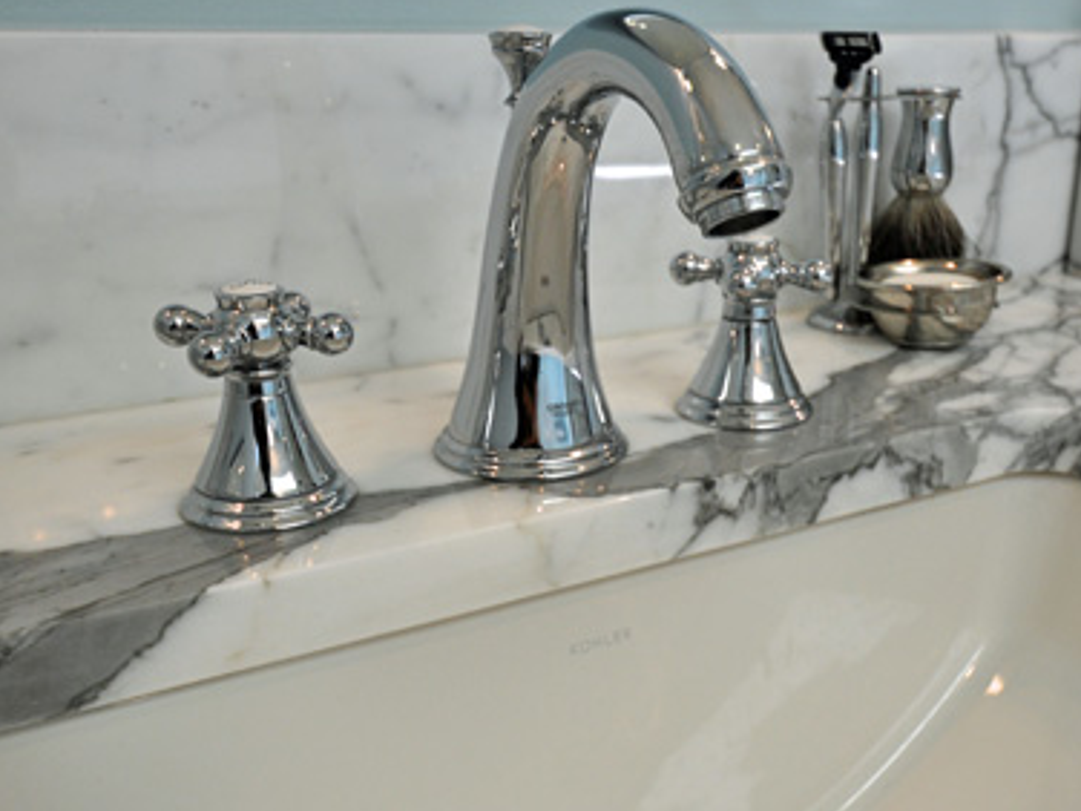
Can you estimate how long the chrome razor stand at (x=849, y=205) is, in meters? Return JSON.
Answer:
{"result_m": 0.134}
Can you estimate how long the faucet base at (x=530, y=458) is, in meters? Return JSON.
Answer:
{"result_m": 0.071}
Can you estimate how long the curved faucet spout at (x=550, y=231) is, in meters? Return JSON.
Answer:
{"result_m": 0.187}
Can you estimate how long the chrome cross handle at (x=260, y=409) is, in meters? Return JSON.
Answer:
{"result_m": 0.091}
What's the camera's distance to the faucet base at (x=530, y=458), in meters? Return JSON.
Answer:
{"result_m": 0.659}
